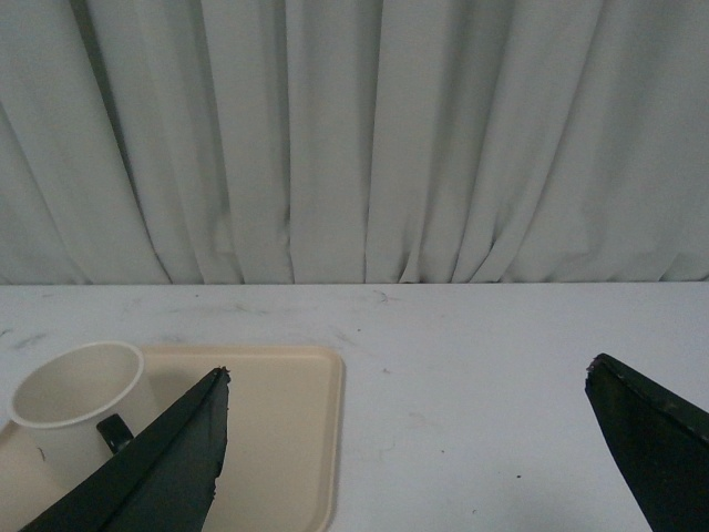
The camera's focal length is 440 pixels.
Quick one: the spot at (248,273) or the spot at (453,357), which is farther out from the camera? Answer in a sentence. The spot at (248,273), it's more distant.
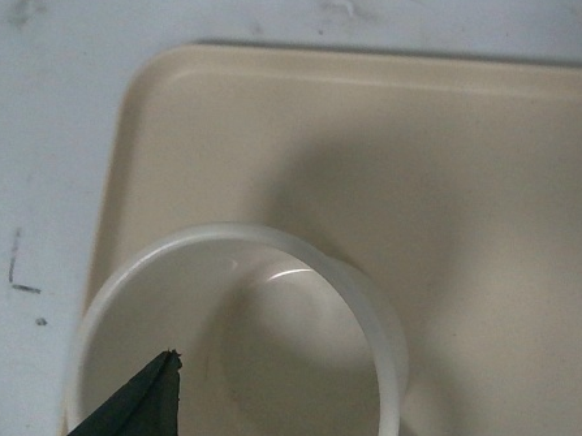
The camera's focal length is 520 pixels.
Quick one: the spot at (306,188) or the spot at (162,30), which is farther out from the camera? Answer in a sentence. The spot at (162,30), it's more distant.
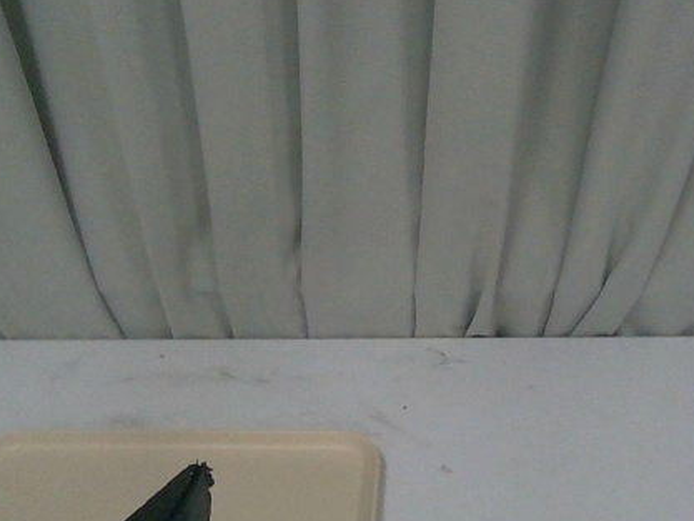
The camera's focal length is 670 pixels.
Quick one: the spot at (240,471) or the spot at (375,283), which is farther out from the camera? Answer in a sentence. The spot at (375,283), it's more distant.
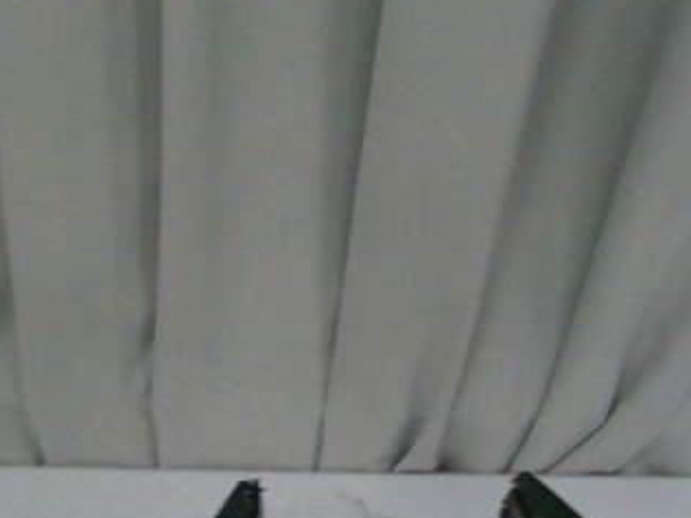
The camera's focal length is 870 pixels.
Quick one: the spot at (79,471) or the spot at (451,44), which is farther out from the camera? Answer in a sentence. The spot at (79,471), it's more distant.
